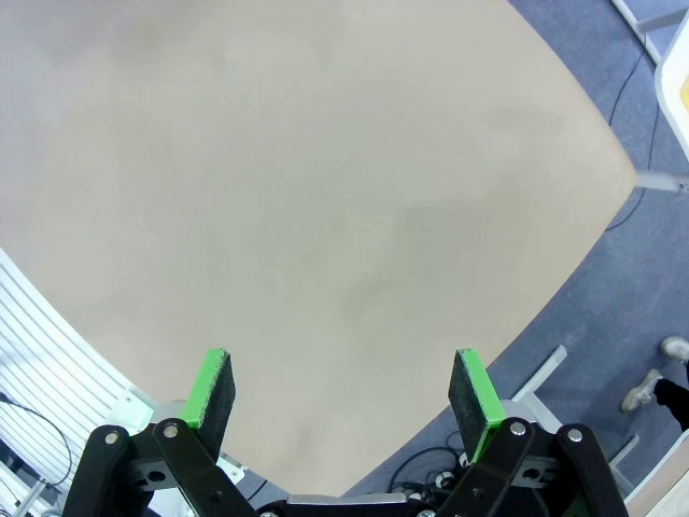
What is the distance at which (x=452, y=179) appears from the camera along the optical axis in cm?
37.6

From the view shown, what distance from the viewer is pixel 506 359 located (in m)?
1.43

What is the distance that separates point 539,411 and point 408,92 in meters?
1.37

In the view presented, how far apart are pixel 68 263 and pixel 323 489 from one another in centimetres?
41.2

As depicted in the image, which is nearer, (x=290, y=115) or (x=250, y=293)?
(x=290, y=115)

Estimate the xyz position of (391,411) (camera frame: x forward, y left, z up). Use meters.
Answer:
(0.428, -0.052, -0.168)

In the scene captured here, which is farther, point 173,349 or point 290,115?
point 173,349

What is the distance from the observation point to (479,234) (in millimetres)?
391

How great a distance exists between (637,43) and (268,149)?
1.79 metres

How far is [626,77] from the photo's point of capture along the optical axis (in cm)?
118.9

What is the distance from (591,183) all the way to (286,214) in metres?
0.35

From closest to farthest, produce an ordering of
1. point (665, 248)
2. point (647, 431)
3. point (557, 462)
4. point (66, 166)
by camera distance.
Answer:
1. point (557, 462)
2. point (66, 166)
3. point (665, 248)
4. point (647, 431)

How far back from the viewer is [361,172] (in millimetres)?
368

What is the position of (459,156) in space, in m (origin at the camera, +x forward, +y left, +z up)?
(0.372, -0.113, 0.110)

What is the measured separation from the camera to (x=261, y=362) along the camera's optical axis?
40.1 centimetres

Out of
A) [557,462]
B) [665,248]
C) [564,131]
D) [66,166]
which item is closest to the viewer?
[557,462]

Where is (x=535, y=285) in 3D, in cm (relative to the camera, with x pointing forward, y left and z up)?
(40.9, -21.5, -2.3)

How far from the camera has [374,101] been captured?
1.160 ft

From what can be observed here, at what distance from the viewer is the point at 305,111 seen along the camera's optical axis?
1.149 ft

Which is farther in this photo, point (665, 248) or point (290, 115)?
point (665, 248)

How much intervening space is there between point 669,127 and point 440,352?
173.5 centimetres

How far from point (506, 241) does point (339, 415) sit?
0.27 m

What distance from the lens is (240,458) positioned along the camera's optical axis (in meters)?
0.43
